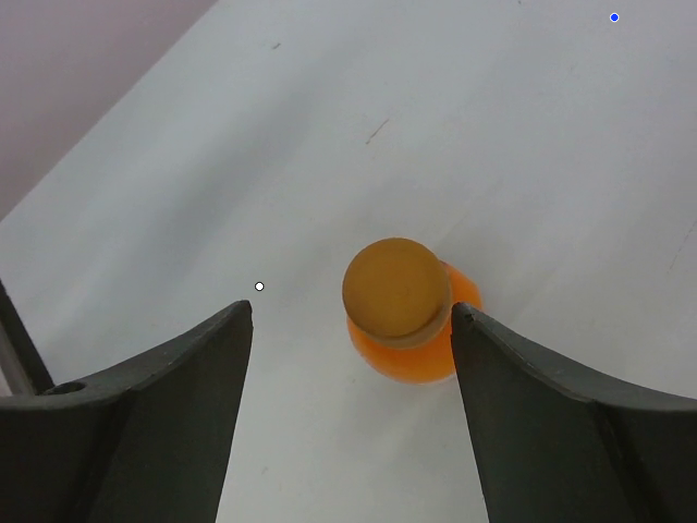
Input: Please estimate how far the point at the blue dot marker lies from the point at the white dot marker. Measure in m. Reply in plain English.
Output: Straight-line distance, the point at the blue dot marker to the point at the white dot marker: 0.314 m.
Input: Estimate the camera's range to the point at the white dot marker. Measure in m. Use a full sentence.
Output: The z-distance from the camera to the point at the white dot marker is 0.307 m.
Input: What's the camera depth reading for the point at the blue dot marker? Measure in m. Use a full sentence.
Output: The distance between the lens and the point at the blue dot marker is 0.295 m.
